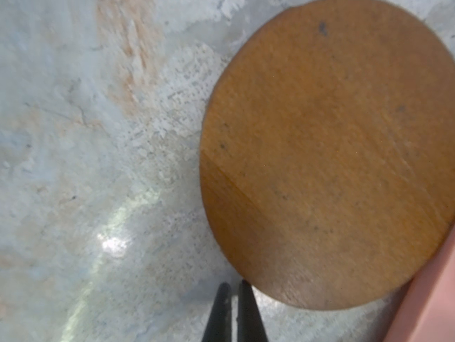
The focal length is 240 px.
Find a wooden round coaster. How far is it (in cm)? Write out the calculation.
Position in the image: (336, 152)
Edge pixels: (304, 4), (370, 302)
Span in the image = sqrt((370 - 304)^2 + (302 - 4)^2) = 305 px
True span: about 10.8 cm
Distance = focal length * true span / span in the image = 240 * 10.8 / 305 = 8.5 cm
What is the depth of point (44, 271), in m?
0.087
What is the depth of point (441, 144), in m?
0.091
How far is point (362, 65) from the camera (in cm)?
8.4
